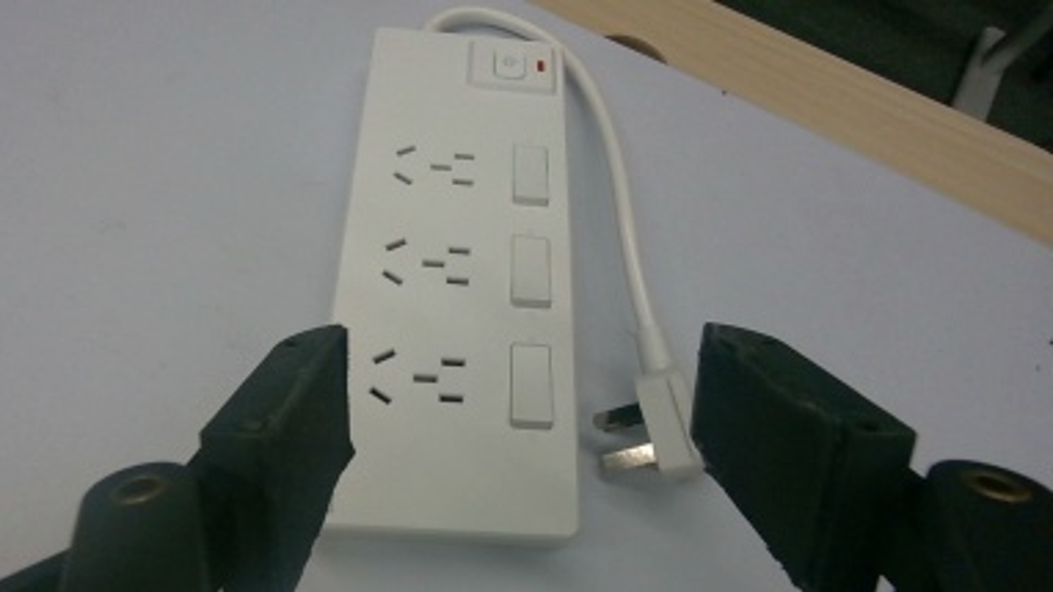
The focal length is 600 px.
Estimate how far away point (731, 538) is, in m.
0.21
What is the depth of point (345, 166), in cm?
26.0
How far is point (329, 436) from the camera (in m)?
0.09
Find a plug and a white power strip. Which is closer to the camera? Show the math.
Plug: pixel (668, 428), depth: about 19.1 cm
White power strip: pixel (461, 290), depth: about 21.3 cm
Compare the depths: 19.1 < 21.3
Answer: plug
